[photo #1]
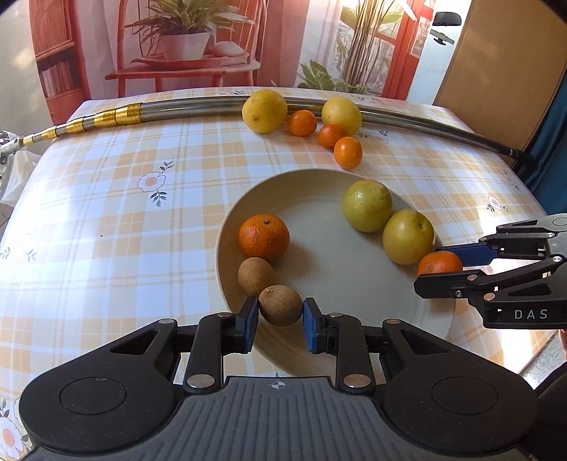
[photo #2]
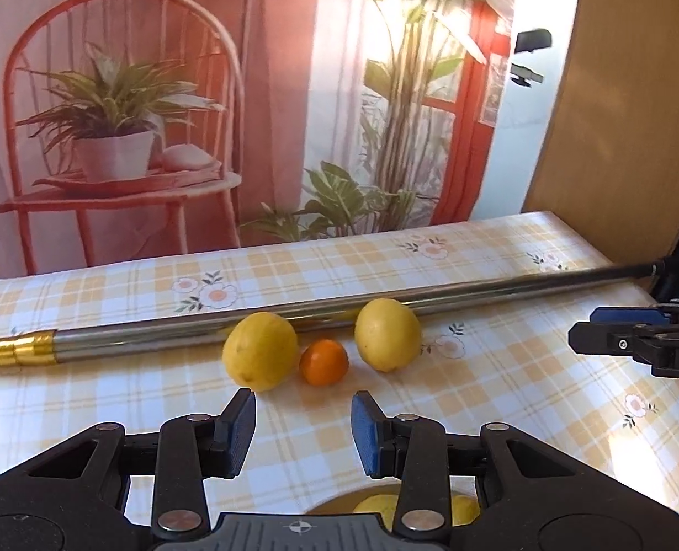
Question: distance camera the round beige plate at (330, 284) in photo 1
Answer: about 20.1 centimetres

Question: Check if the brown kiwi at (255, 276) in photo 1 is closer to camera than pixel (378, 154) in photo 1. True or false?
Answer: true

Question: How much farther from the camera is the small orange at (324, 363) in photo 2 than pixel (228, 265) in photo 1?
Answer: 13.3 centimetres

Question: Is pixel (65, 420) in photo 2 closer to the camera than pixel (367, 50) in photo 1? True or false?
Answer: true

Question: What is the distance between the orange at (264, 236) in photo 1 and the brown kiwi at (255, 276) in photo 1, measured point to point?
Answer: about 3.0 centimetres

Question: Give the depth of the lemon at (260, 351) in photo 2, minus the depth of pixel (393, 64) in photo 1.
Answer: -37.6 centimetres

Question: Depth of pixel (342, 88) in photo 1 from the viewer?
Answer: about 73.2 centimetres

